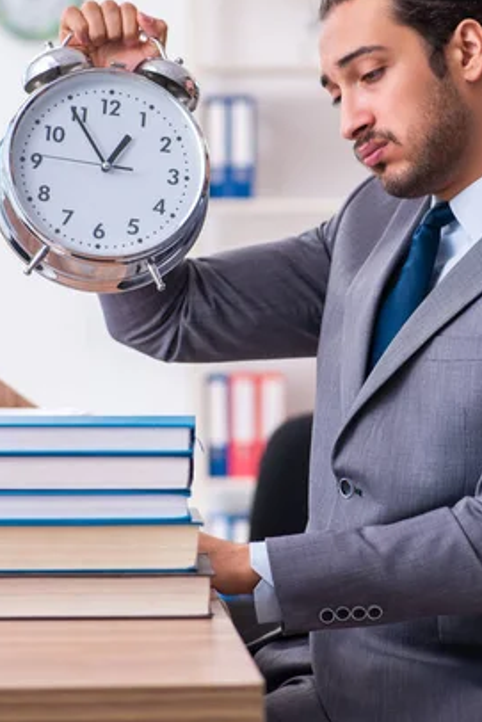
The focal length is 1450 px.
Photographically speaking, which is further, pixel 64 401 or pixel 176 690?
pixel 64 401

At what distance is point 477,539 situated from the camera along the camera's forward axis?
129 centimetres

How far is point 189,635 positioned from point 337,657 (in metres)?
0.38

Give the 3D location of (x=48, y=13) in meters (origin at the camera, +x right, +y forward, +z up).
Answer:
(-0.63, 4.76, 1.14)

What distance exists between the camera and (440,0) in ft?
5.36

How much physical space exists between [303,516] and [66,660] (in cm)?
107

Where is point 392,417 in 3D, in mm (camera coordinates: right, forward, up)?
(153, 1463, -57)

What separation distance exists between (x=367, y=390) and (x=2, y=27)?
362 centimetres

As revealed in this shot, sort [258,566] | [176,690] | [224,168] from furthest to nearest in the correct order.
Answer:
[224,168]
[258,566]
[176,690]

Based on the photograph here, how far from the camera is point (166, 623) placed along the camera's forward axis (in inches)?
45.5

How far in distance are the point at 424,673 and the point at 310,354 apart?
0.65m

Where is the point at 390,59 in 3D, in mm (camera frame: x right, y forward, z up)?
(166, 1605, 335)

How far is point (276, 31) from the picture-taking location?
16.0 ft

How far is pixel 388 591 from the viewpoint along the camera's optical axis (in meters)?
1.26

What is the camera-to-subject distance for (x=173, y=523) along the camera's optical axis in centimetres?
117

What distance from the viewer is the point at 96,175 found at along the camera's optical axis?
1.34 m

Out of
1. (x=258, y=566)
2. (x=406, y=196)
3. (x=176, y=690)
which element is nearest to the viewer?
(x=176, y=690)

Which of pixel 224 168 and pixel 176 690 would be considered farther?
pixel 224 168

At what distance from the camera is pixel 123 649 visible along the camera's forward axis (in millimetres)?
1068

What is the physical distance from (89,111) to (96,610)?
1.53 feet

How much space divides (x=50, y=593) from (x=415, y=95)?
74cm

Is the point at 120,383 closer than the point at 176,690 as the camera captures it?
No

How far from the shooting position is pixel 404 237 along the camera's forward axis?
1.67 meters
